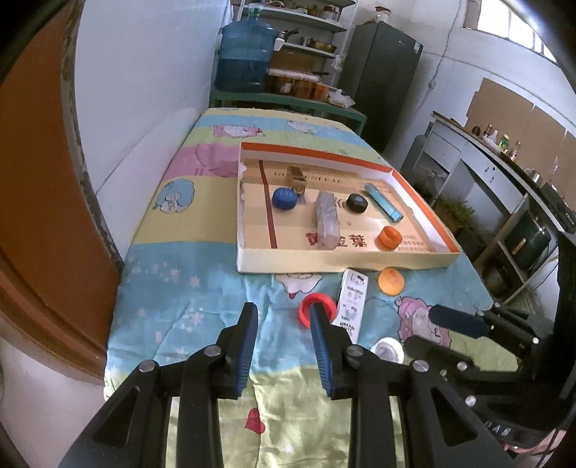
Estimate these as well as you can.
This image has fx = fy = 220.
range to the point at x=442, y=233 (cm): 27.8
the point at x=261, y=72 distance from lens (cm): 79.0
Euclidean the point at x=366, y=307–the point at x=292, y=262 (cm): 8.3
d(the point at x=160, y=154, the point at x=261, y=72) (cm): 89.4
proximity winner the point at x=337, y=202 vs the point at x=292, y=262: point at x=292, y=262
